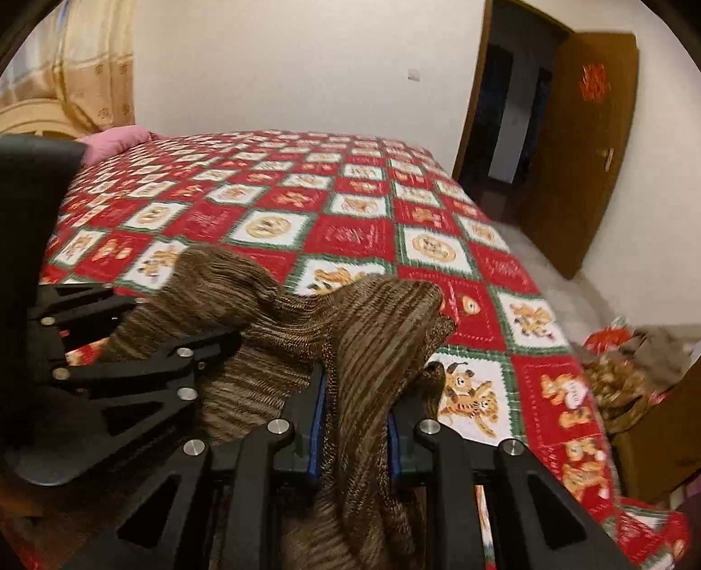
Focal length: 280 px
Of the spot at column 485, row 222 and the spot at column 174, row 103, the one farther from the camera is the spot at column 174, row 103.
Of the bed seen at column 544, row 396 and the spot at column 156, row 197, the one farther from the camera is the spot at column 156, row 197.
Of the spot at column 486, row 97 and the spot at column 474, row 87, the one farther from the camera is the spot at column 486, row 97.
Of the spot at column 503, row 133 and the spot at column 345, row 483, the one farther from the camera is the spot at column 503, row 133.
The estimated distance from the spot at column 474, row 87 to the bed seen at column 544, row 396 is 84 inches.
distance from the spot at column 503, row 133 to the spot at column 174, row 103 is roughly 142 inches
